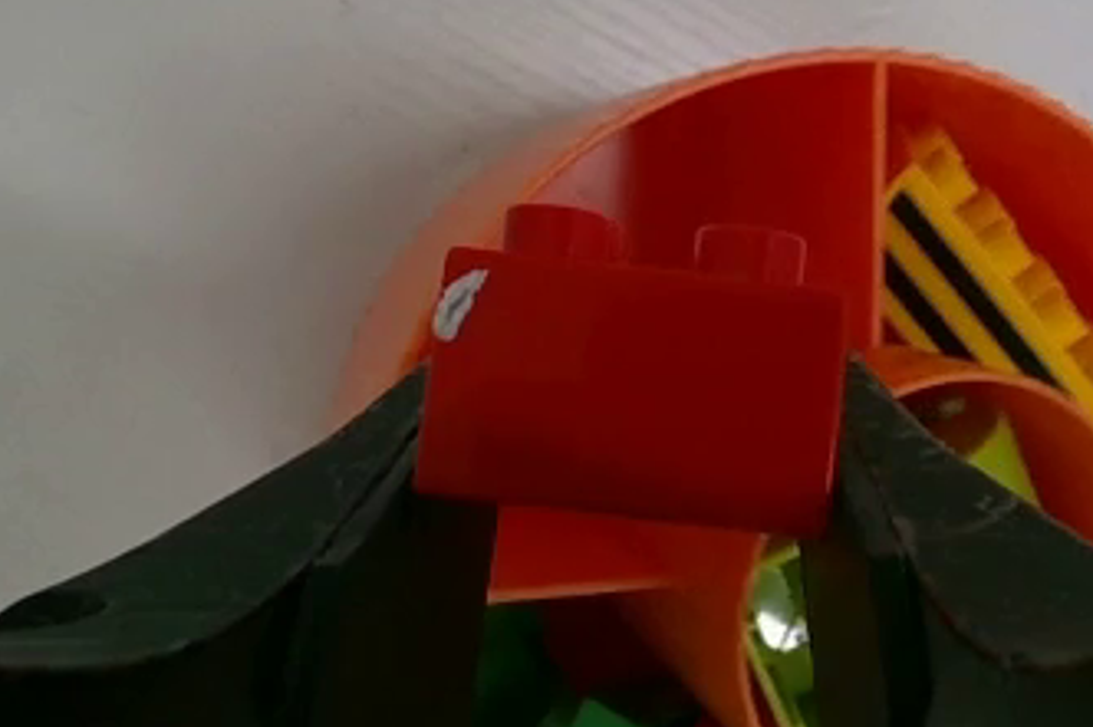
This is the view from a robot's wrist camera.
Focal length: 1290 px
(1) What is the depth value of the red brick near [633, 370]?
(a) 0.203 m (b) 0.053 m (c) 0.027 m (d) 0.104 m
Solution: d
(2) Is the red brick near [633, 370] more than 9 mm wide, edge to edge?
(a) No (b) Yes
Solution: b
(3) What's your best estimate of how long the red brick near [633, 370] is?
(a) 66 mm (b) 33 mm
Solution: b
